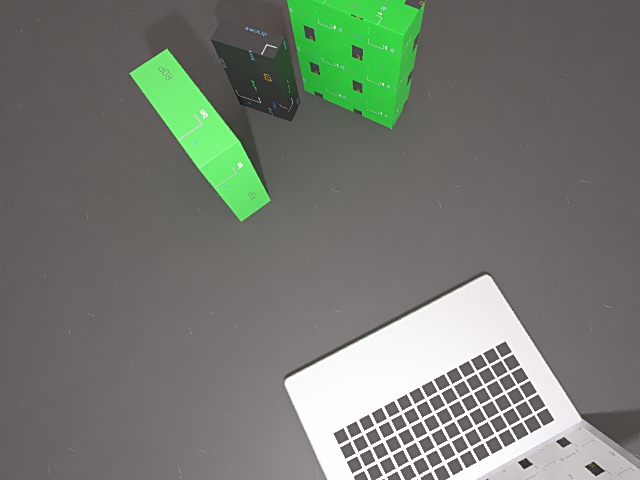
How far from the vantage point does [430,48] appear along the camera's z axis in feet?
2.47

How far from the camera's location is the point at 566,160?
67.7cm

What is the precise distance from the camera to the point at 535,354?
1.941ft

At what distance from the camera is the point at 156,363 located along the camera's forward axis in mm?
644

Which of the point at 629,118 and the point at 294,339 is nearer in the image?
the point at 294,339

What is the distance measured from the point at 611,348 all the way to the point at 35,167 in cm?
93.4

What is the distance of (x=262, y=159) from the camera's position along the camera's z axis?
2.369 feet

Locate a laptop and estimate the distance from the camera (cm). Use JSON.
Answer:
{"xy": [450, 402], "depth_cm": 58.3}

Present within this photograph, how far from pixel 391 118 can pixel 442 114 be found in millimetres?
92

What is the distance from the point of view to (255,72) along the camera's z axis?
2.091 ft

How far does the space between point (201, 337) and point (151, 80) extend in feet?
1.17

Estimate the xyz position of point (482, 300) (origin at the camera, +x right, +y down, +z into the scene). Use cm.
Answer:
(22.7, 8.5, 61.7)

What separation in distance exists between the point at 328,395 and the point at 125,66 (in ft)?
2.19

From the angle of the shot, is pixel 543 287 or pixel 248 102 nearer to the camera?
pixel 543 287

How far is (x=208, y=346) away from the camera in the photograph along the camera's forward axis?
2.114ft

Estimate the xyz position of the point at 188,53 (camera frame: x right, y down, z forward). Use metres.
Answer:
(-0.236, -0.335, 0.794)

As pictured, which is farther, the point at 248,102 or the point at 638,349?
the point at 248,102

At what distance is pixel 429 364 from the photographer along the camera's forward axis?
60.0cm
